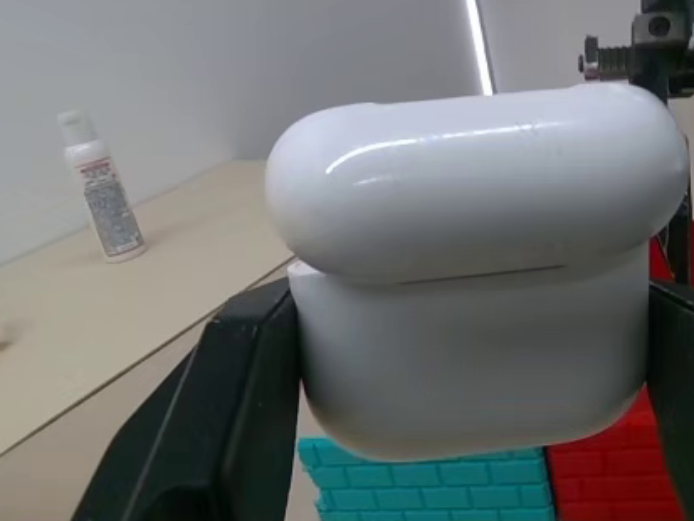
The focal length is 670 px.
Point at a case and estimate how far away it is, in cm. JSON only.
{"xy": [474, 283], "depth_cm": 8.4}
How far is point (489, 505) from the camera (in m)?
0.186
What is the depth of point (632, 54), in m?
0.194
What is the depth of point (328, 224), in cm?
7.7
